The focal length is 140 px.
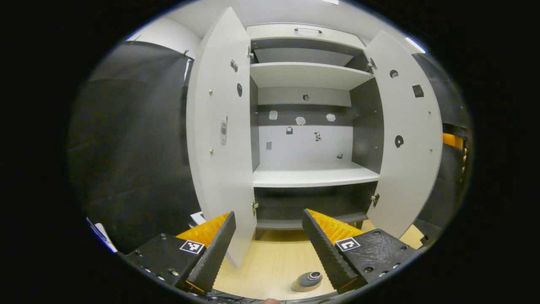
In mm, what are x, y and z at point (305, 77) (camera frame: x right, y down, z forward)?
(148, -359, 456)

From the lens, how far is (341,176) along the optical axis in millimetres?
400

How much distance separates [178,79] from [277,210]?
1143mm

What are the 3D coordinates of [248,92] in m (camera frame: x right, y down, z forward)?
(-0.062, -0.201, 0.350)

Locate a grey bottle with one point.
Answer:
[308,280]

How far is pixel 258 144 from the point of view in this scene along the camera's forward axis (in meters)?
0.64

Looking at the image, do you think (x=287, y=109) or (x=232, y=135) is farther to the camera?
(x=287, y=109)

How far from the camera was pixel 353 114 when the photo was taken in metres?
0.56

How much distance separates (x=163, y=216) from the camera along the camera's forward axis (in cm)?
58.2

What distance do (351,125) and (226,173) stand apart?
655 mm

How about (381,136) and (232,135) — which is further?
(381,136)

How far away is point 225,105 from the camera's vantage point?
8.34 inches

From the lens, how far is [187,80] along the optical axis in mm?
763

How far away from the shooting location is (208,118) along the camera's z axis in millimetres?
163

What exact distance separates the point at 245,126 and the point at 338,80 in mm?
470

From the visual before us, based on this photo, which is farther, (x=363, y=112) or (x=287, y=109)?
(x=287, y=109)

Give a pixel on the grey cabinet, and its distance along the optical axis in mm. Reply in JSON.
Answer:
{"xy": [312, 177], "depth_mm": 415}

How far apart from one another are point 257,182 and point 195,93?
32.0cm

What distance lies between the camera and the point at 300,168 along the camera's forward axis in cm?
54.0
